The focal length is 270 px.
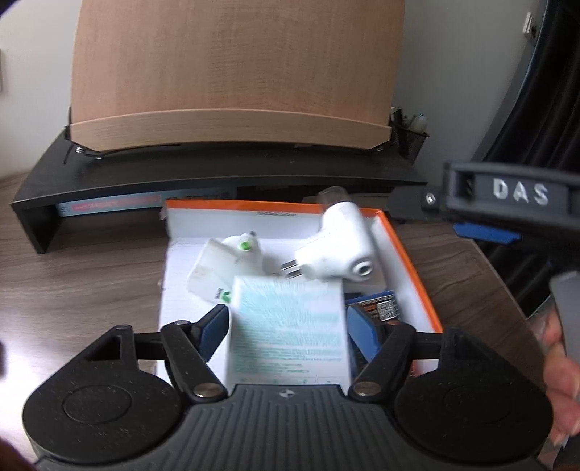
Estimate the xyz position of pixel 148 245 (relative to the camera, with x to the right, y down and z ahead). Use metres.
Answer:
(-0.145, -0.003, 0.252)

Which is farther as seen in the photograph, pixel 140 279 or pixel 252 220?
pixel 252 220

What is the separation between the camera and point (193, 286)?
19.6 cm

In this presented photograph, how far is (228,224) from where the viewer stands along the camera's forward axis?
26.2 cm

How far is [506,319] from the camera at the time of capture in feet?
0.905

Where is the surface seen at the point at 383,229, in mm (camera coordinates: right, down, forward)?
(101, -20, 274)

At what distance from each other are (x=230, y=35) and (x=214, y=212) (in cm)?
18.6

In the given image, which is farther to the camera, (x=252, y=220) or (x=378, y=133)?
(x=378, y=133)

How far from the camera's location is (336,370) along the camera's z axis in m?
0.111

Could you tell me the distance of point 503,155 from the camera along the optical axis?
0.519 metres

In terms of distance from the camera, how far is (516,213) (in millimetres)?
62

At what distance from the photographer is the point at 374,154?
1.082ft

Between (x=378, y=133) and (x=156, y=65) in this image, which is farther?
(x=378, y=133)

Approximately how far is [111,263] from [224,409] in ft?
0.785

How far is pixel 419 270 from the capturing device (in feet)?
1.007

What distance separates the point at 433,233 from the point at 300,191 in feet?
0.726

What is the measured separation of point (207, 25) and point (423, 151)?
0.550 meters

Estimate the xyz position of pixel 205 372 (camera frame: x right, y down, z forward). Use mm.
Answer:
(-24, 36, 69)

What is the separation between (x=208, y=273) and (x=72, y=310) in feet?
0.472

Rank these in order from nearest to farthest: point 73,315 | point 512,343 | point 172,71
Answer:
point 73,315
point 172,71
point 512,343

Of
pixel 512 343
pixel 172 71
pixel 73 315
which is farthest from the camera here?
pixel 512 343

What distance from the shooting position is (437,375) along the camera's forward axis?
0.060 m

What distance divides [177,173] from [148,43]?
0.145 m
